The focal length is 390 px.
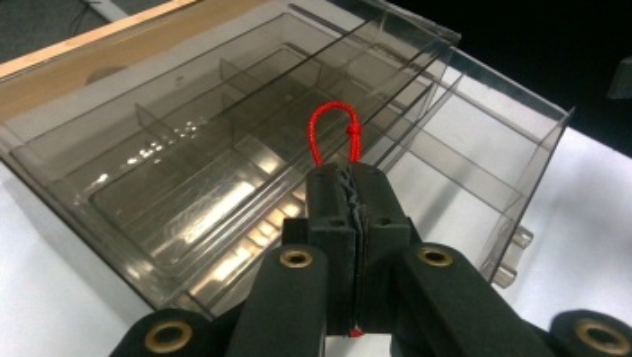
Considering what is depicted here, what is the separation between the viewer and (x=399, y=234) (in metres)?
0.081

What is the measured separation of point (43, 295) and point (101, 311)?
0.033 metres

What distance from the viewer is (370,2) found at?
0.261 metres

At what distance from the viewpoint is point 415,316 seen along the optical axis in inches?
2.76

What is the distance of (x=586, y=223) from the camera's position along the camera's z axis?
1.000 ft

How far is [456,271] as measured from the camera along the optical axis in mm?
71

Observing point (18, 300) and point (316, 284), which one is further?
point (18, 300)

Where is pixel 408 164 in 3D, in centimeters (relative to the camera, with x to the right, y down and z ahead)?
(7.4, -1.1, 31.4)

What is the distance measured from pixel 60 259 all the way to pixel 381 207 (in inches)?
8.39

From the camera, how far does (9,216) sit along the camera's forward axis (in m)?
0.231

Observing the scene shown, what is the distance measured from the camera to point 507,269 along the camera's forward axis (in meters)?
0.165

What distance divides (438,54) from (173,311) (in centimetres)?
23.8

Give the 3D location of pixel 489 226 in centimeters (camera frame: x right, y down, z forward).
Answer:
(12.6, 3.6, 28.7)

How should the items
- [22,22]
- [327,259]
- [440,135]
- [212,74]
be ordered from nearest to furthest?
[327,259], [212,74], [440,135], [22,22]

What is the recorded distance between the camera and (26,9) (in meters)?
1.386

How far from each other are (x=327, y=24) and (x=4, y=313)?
0.268 meters

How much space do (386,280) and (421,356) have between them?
0.016m

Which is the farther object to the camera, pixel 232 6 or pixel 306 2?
pixel 306 2

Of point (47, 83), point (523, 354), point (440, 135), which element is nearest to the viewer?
point (523, 354)

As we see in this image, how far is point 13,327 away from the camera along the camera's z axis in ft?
0.635

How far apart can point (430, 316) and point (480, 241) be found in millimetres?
238

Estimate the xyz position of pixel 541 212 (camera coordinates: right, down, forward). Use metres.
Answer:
(0.174, 0.026, 0.305)

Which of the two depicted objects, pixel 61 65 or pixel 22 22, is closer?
pixel 61 65
